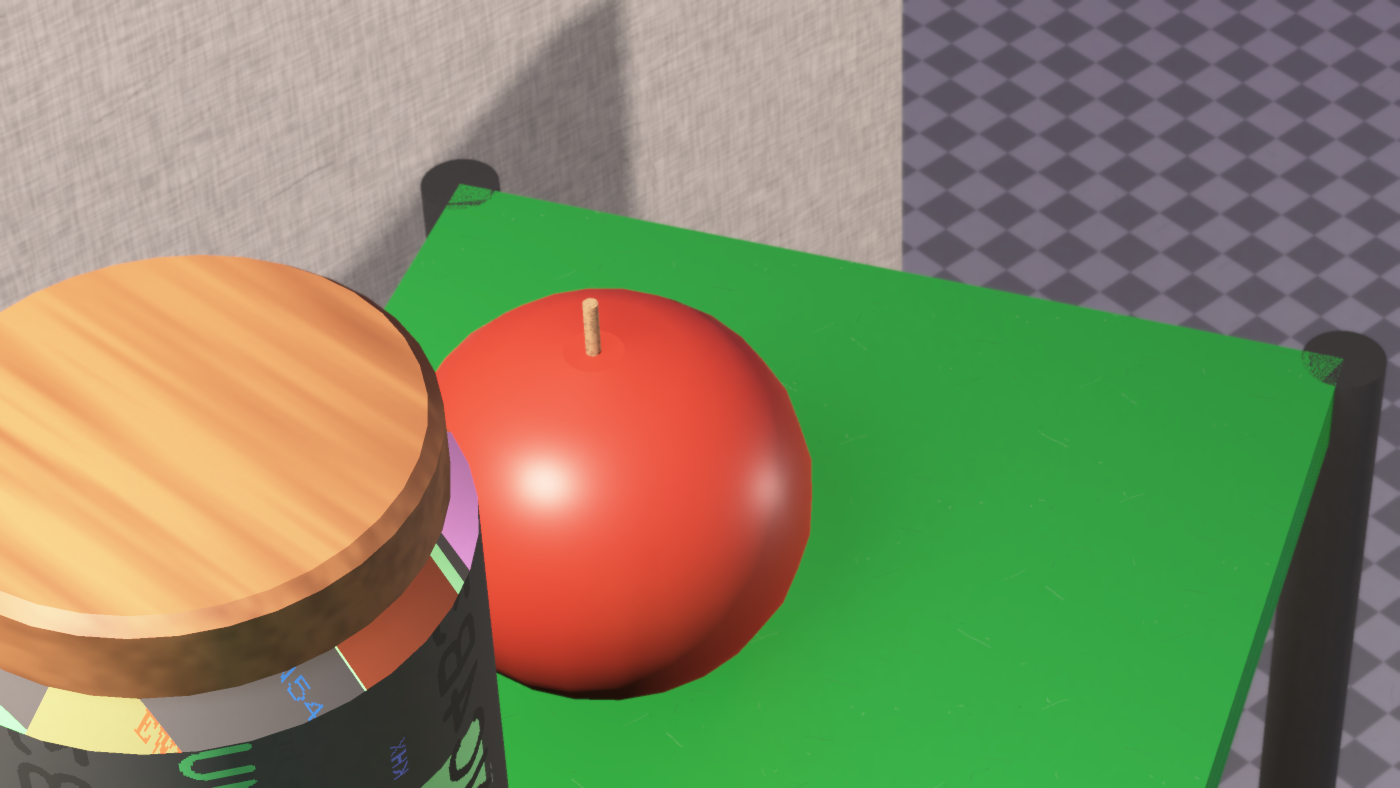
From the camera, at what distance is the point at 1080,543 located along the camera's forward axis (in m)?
0.650

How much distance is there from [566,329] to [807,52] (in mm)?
825

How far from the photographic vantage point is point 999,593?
0.642 meters

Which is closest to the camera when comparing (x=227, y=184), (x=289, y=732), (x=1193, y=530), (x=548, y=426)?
(x=289, y=732)

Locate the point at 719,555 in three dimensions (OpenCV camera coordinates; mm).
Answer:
(3, 26, 590)

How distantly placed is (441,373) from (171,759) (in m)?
0.145

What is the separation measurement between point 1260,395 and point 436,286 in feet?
0.511

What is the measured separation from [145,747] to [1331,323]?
2486 millimetres

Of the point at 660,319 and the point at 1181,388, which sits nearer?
the point at 660,319

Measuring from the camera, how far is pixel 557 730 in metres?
0.622

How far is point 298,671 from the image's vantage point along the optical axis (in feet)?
1.569

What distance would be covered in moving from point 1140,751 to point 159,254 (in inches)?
26.64

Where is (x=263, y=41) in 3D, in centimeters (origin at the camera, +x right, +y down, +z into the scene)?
(-14.2, -11.5, 121.6)

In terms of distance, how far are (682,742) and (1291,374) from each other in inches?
5.53

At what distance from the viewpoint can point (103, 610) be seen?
1.528 feet

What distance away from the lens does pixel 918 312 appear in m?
0.696

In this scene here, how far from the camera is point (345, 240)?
129.2 centimetres

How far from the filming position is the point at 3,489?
0.482 meters

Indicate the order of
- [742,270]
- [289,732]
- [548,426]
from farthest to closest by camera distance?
[742,270] → [548,426] → [289,732]

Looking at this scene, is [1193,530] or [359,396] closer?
[359,396]

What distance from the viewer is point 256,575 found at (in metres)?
0.469

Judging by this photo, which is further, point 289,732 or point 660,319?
point 660,319

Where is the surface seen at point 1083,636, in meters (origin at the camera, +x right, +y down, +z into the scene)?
(0.065, 0.041, 0.634)
